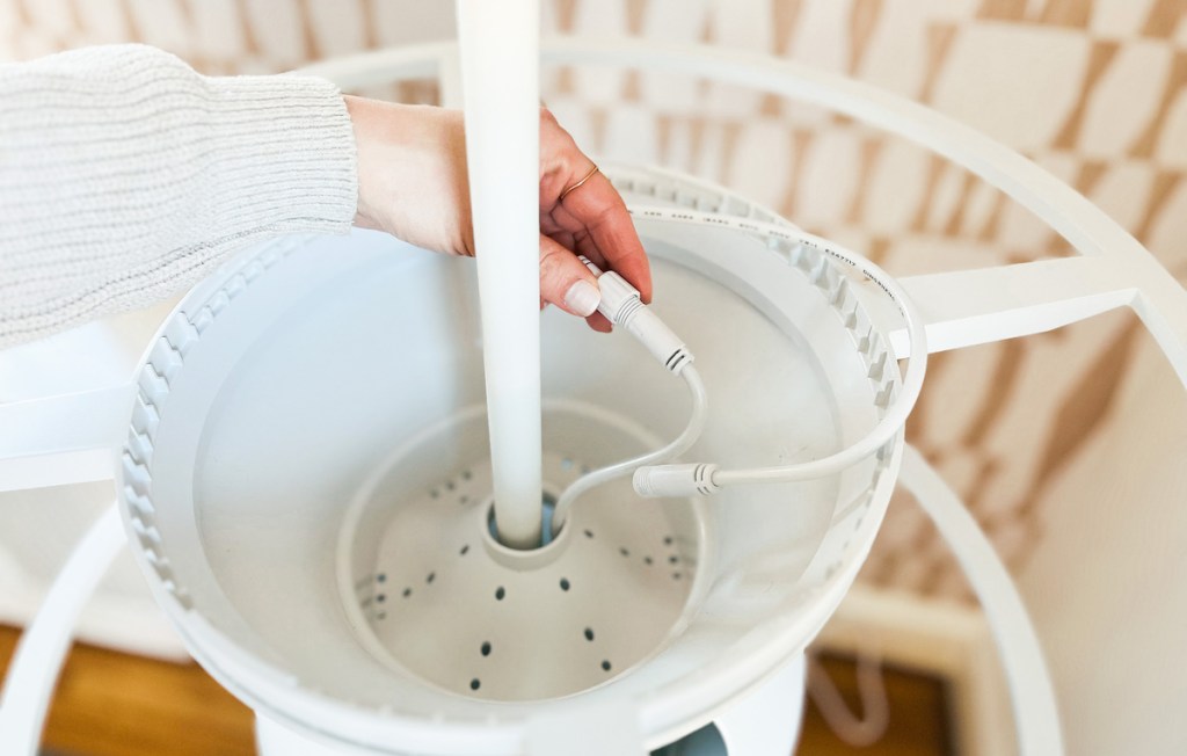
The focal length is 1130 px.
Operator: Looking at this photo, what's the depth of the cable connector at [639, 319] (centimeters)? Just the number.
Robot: 59.9
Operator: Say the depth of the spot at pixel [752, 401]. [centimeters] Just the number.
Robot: 63.7
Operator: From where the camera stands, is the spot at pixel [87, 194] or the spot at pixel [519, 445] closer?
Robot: spot at pixel [87, 194]
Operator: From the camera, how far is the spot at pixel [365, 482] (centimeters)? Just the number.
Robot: 69.1
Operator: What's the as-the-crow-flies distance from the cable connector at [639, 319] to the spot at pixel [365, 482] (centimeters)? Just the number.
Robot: 21.0
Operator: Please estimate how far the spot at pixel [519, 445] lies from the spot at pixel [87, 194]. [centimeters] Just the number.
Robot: 24.4
